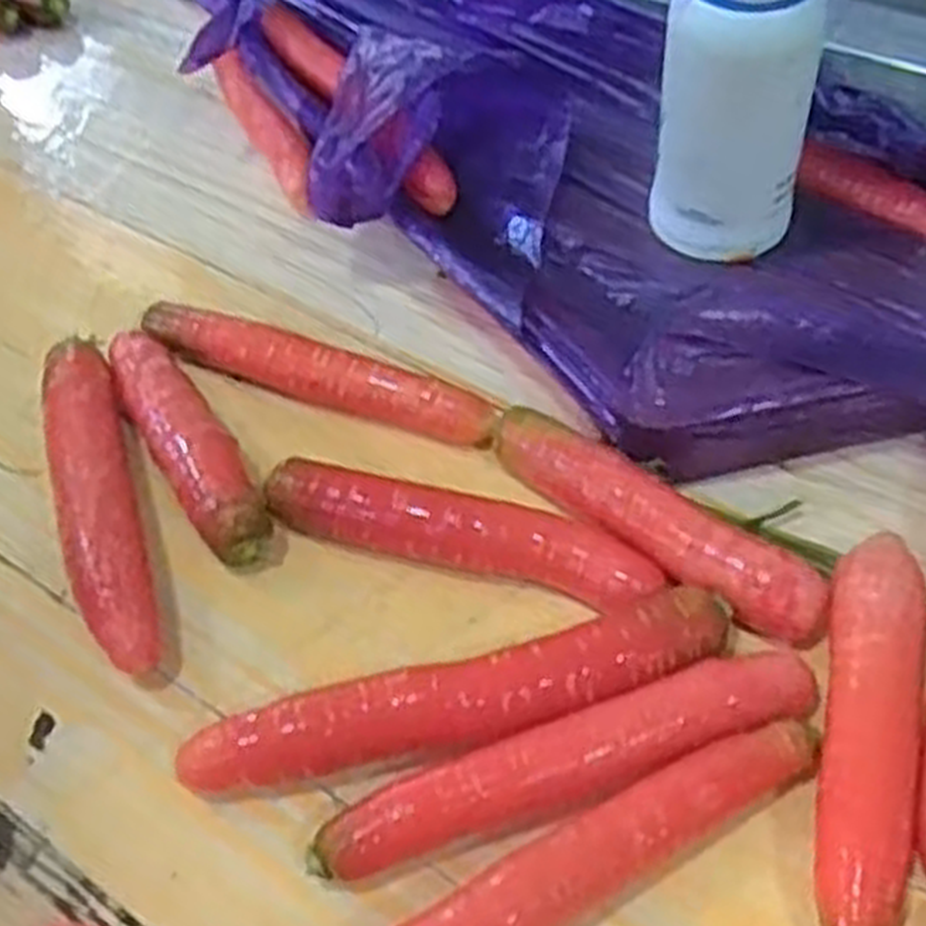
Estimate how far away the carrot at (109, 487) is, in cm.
62.8
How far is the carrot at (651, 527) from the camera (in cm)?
58.2
